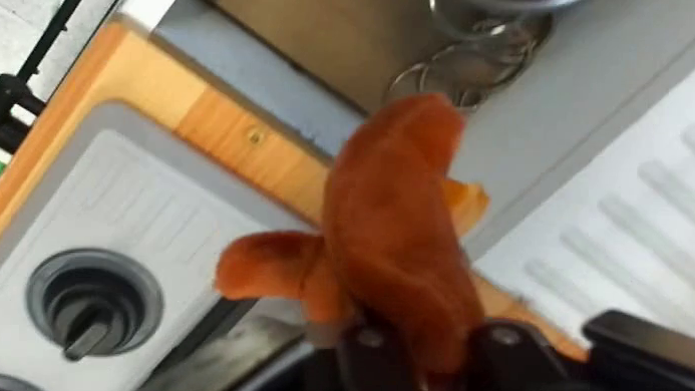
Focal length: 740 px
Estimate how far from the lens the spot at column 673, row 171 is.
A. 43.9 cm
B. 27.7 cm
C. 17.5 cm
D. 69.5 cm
B

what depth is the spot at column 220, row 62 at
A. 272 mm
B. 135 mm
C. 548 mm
A

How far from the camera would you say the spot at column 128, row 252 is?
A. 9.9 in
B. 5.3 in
A

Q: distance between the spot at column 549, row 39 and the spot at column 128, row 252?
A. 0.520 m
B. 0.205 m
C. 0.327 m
B

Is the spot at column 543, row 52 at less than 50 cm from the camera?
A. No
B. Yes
B

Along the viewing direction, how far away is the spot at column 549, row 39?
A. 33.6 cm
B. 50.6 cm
A

